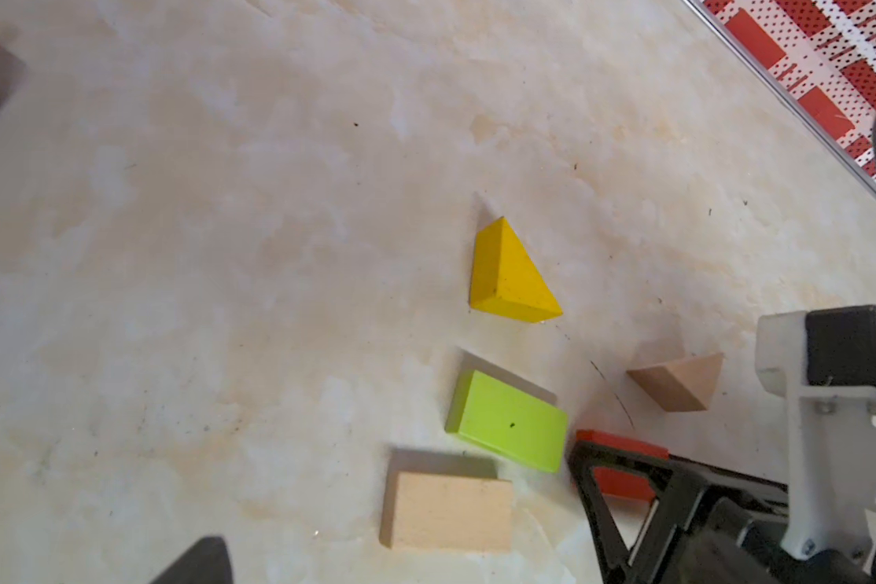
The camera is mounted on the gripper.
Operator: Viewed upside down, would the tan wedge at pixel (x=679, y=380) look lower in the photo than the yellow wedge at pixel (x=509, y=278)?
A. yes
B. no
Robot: B
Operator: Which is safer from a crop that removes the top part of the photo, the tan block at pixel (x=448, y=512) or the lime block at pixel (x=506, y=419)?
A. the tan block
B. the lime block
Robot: A
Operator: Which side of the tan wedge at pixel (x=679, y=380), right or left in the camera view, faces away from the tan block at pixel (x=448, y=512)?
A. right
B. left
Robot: A
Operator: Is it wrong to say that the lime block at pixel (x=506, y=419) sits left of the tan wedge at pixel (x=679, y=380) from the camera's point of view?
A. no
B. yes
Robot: A
